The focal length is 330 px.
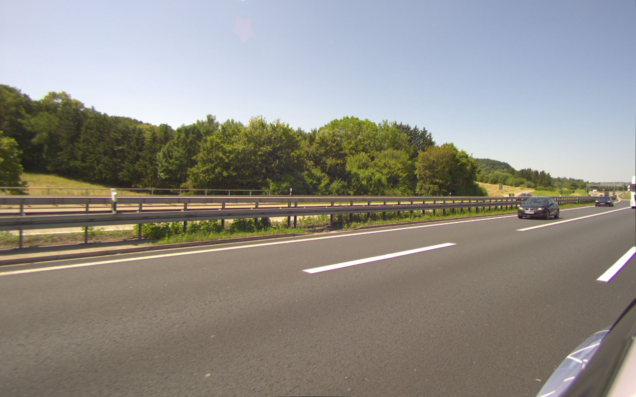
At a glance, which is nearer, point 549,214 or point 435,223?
point 435,223

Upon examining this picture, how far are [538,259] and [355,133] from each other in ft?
232

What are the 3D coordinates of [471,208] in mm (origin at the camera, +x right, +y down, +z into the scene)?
(11798, 993, 24605)

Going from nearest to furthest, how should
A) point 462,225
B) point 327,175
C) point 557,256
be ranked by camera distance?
point 557,256 < point 462,225 < point 327,175

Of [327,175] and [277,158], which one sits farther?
[327,175]

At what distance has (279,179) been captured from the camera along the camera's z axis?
115 feet

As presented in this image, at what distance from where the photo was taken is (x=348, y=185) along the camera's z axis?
133 ft

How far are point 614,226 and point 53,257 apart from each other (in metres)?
22.1

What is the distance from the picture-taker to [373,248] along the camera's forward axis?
9218 mm

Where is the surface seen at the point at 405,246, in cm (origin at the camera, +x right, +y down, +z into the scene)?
(264, 145, 945)

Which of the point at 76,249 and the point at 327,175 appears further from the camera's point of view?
the point at 327,175

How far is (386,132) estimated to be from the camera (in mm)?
70804

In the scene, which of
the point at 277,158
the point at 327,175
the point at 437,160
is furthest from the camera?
the point at 437,160

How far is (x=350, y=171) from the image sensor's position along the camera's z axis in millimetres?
42461

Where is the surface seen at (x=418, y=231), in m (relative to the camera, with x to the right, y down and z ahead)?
(4.33, 1.46, 13.61)

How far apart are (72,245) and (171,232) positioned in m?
2.55

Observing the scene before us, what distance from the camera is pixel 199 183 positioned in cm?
3462

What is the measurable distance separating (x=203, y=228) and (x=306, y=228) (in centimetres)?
418

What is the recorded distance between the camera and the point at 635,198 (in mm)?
40209

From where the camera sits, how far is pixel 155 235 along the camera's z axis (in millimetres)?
10126

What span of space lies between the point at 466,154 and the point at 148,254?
60258mm

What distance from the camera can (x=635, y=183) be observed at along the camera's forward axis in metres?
40.3

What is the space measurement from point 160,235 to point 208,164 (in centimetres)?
2569
